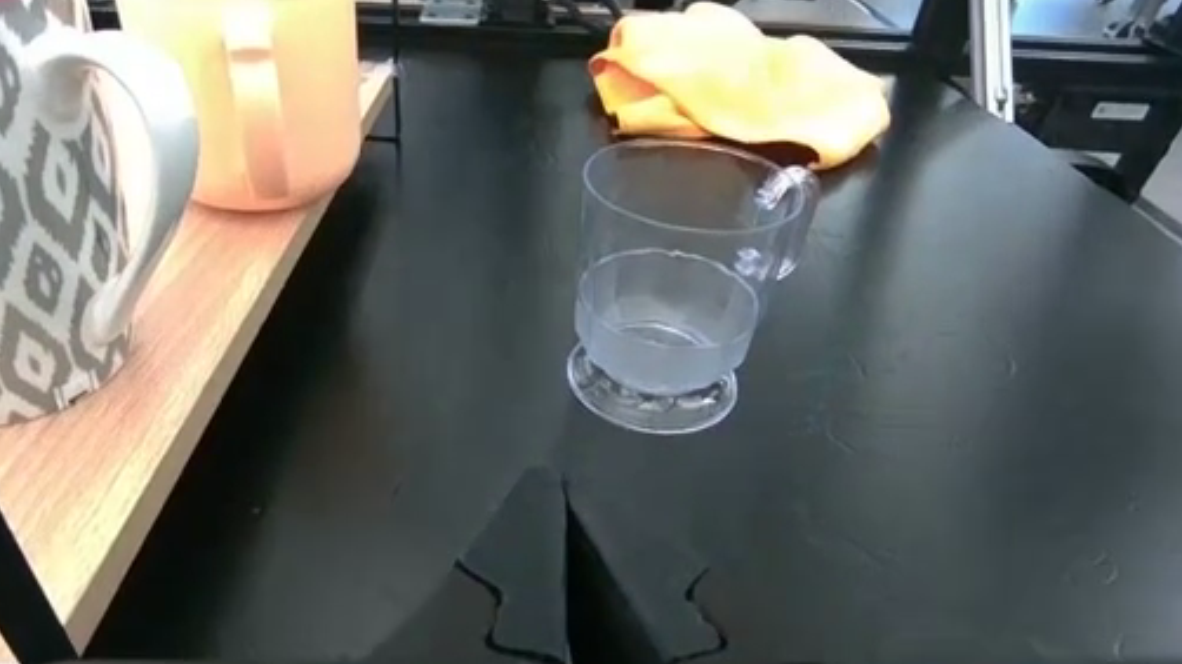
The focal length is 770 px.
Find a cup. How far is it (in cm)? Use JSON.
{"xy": [681, 276], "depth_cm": 24.6}
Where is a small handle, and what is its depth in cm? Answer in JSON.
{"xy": [246, 15], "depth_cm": 25.5}
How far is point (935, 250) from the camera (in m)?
0.397
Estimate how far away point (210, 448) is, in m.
0.261
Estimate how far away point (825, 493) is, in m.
0.256
